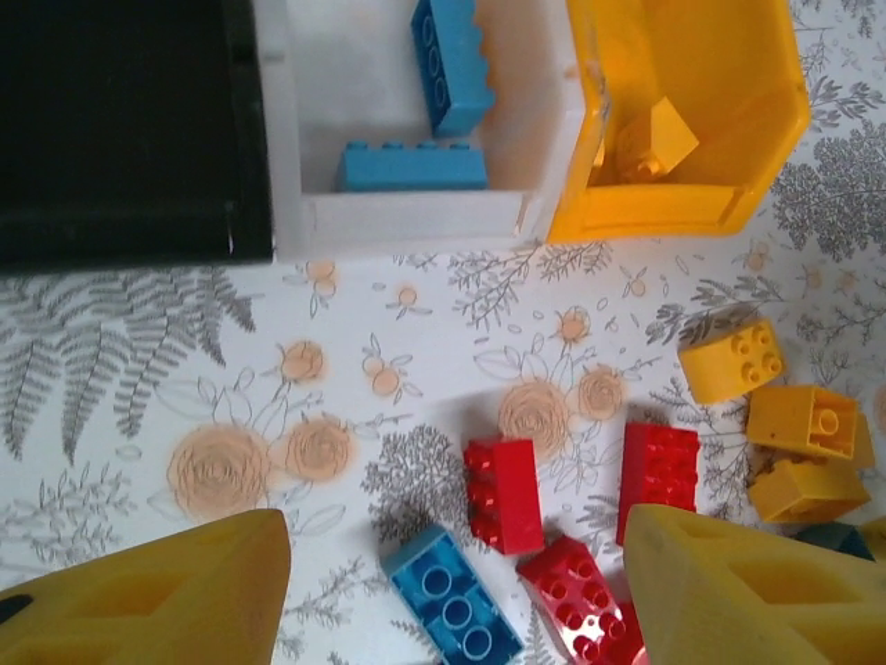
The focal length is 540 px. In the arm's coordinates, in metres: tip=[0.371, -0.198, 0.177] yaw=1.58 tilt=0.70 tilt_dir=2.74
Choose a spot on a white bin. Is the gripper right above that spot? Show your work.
White bin: pixel (416, 207)
Where the gripper would land: (345, 471)
Gap right in the image ≈ 0.020 m
Gap up in the image ≈ 0.109 m
Image right, in the arm's axes = (cos(yaw), sin(yaw)) = (cos(1.58), sin(1.58)) = (-0.009, 1.000)
Image up, in the arm's axes = (-sin(yaw), cos(yaw)) = (-1.000, -0.009)
Move = gap right · image right + gap up · image up = 0.020 · (-0.009, 1.000) + 0.109 · (-1.000, -0.009) = (-0.109, 0.019) m
Goal = tip + move = (0.371, -0.198) + (-0.109, 0.019) = (0.262, -0.179) m
Distance to move = √((-0.109)² + 0.019²) = 0.111 m
Lined up (within 0.02 m)? 0.111 ≥ 0.02, so no
